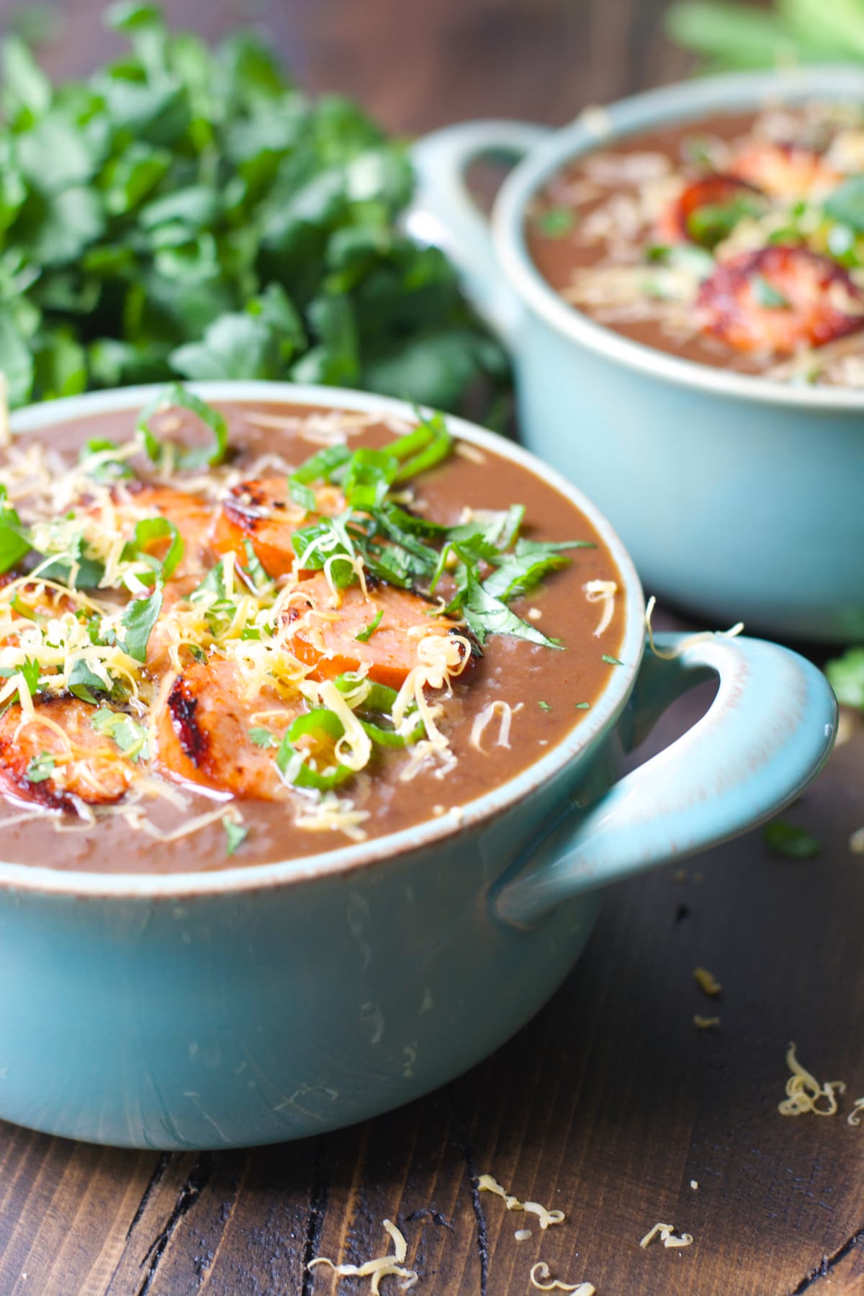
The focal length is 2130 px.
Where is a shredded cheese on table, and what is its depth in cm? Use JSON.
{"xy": [520, 1205], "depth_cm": 36.0}
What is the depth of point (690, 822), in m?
0.339
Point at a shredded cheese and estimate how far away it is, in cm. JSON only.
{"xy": [690, 638], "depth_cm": 38.2}
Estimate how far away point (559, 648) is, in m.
0.362
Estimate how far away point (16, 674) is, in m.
0.352
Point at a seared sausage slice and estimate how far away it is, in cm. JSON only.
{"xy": [356, 618], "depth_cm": 36.4}
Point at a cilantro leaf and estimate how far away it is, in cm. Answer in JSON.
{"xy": [496, 617], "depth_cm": 36.7}
